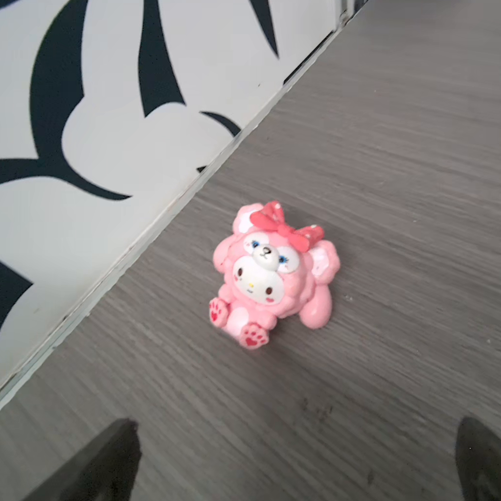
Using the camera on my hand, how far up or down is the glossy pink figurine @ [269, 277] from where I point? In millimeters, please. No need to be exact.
Moving 10 millimetres up aligns it.

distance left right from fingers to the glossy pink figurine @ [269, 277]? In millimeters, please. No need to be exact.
Looks like 9 millimetres to the left.

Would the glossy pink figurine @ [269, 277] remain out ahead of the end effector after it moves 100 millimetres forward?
no

